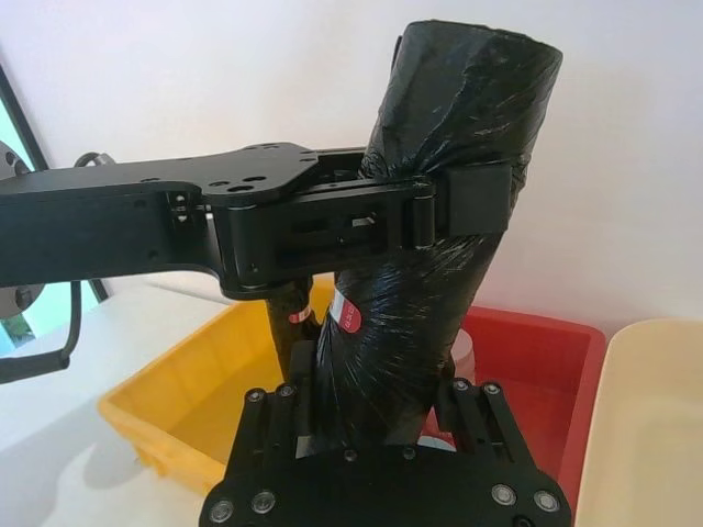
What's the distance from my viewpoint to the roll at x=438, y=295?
5.4 inches
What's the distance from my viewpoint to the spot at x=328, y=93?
15.8 inches
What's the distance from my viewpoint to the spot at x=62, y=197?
4.1 inches
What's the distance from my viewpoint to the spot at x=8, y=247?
4.2 inches
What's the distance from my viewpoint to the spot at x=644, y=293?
13.1 inches
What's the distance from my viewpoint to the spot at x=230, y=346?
18.5 inches
